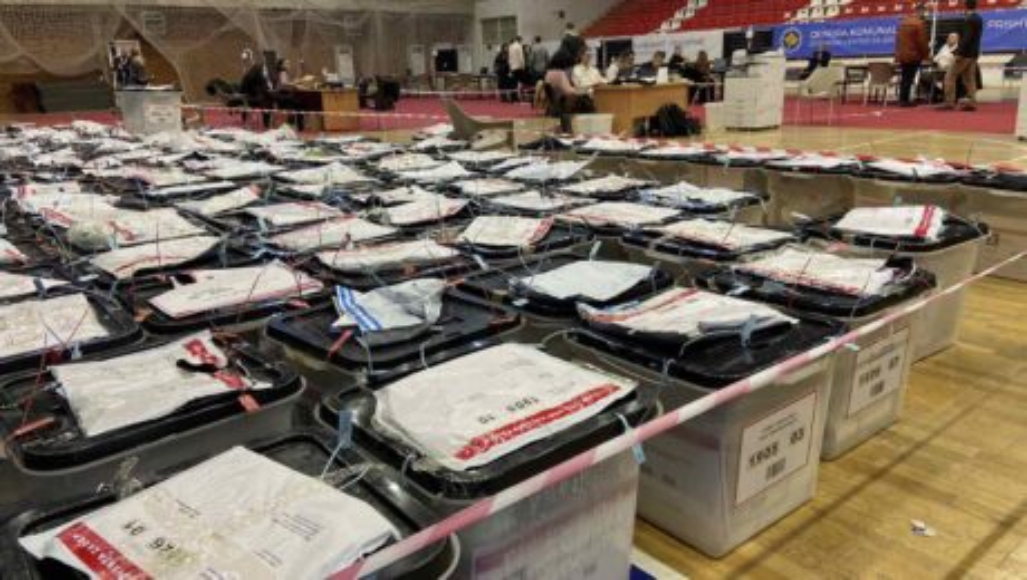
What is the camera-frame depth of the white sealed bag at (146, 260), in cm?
215.2
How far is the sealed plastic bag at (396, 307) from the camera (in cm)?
162.4
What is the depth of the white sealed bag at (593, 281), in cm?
184.7
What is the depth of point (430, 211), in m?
2.727
